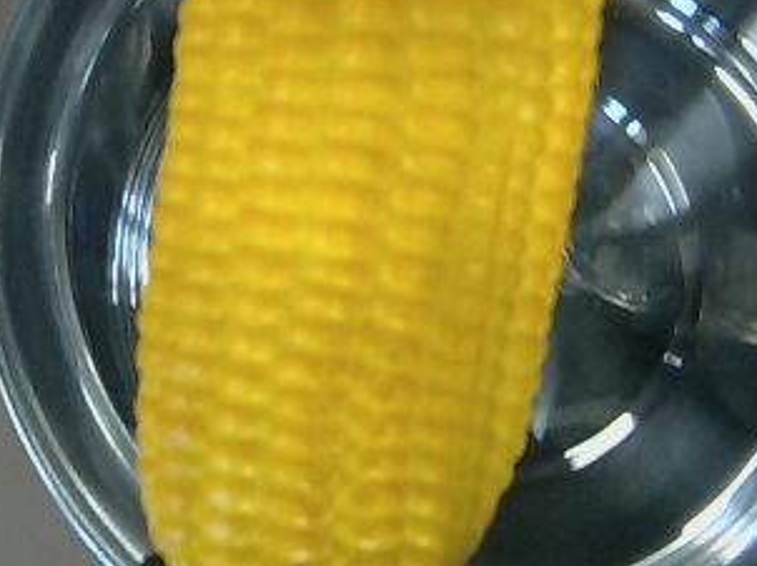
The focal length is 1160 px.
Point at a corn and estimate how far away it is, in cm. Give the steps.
Pixel: (389, 41)
Opposite edges: (152, 274), (546, 330)
Size in the image = √((546 − 152)² + (330 − 274)²) = 398 px
True size ≈ 4.7 cm
Distance from the camera = focal length × true size ÷ size in the image = 1160 × 4.7 ÷ 398 = 13.7 cm
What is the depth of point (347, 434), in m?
0.129
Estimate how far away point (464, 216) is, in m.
0.128
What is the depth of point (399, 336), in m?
0.127
